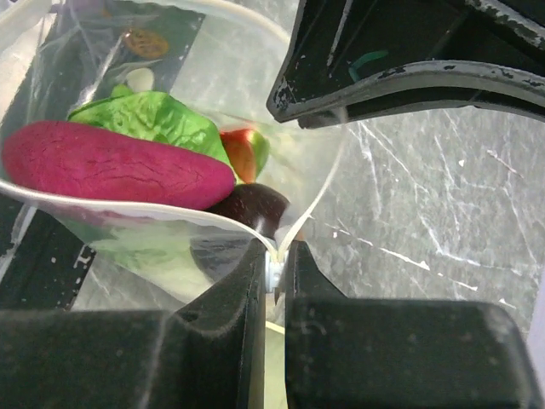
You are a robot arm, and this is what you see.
> Given the surface at 437,96 and the surface at 496,145, return the one closer to the camera.
The surface at 437,96
> Please tell me the depth of the surface at 43,182 as seen from the camera.
169 mm
> Could you estimate how far the surface at 132,146 is from the camera?
179 mm
> is the surface at 28,187 more distant from the lens than the surface at 113,111
Nope
> quick q: the surface at 323,16 under 100 mm from the cam?
Nope
